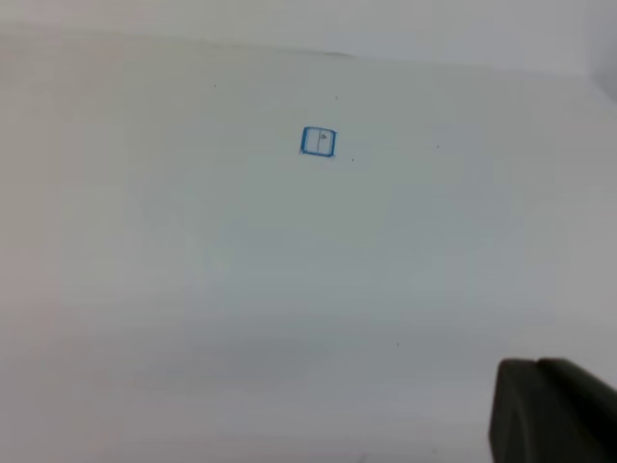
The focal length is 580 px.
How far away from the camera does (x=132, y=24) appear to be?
1.561 feet

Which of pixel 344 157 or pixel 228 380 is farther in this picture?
pixel 344 157

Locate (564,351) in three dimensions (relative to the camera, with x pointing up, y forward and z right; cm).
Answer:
(-5.1, 29.2, 13.1)

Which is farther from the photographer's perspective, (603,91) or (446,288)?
(603,91)

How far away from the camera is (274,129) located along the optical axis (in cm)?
40.9

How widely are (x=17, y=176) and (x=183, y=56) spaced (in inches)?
7.28

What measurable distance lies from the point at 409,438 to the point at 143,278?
147mm

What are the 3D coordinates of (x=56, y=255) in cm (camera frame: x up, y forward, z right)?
(-0.3, 29.9, -12.3)

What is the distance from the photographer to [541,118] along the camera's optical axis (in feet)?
1.528

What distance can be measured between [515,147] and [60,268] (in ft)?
1.042

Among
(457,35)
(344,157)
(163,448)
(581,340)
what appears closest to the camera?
(163,448)

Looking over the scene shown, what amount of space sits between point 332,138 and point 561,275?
0.172 m

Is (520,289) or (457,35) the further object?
(457,35)

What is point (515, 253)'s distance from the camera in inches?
13.28

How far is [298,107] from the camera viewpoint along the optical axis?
43.4 cm

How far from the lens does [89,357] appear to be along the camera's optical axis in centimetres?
25.9

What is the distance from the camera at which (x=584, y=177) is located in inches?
16.10

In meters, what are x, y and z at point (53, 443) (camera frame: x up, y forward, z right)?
(-0.075, 0.229, -0.095)

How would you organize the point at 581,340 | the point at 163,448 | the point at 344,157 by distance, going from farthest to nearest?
the point at 344,157
the point at 581,340
the point at 163,448

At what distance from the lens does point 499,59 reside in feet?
1.687

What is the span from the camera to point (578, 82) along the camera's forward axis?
53.2cm

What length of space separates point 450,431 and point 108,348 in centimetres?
15.3

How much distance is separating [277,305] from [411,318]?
0.067 metres
